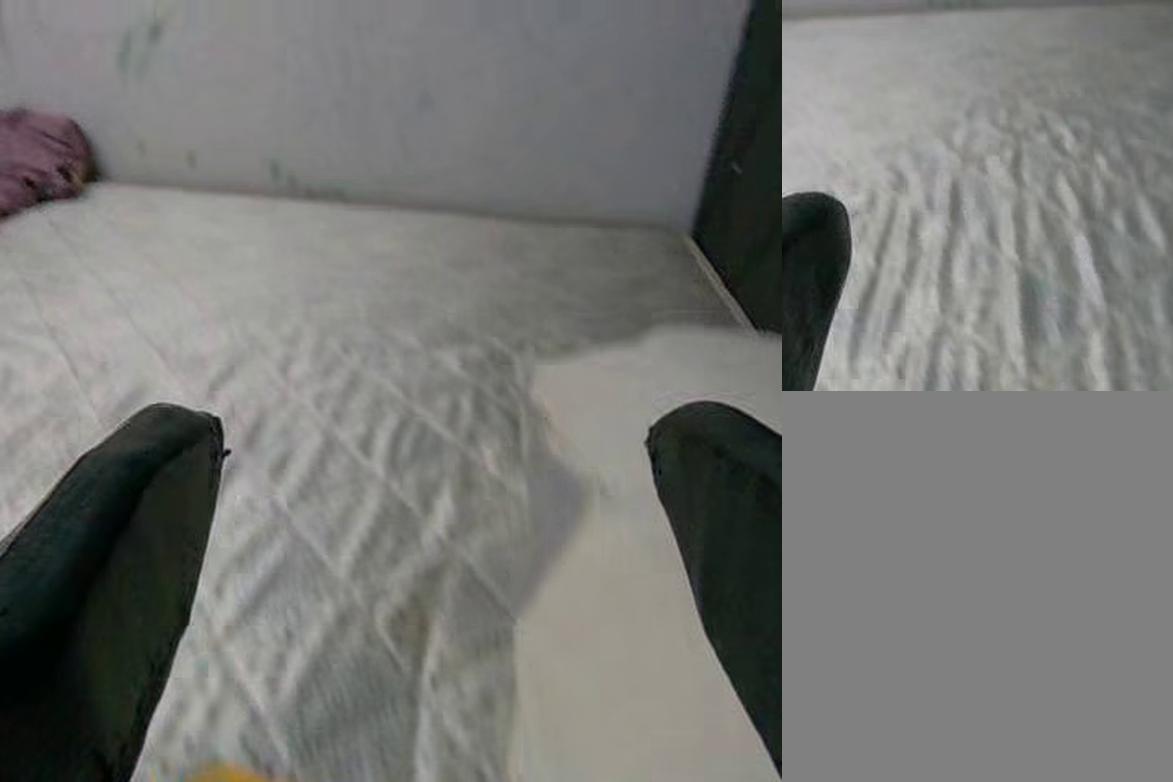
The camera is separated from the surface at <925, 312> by 51 cm.
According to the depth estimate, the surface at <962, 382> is 44 cm from the camera.
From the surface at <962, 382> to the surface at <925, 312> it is 8 cm.
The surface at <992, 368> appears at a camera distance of 45 cm.
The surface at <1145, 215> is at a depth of 60 cm.
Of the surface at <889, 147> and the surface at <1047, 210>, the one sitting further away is the surface at <889, 147>.
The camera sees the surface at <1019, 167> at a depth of 70 cm.
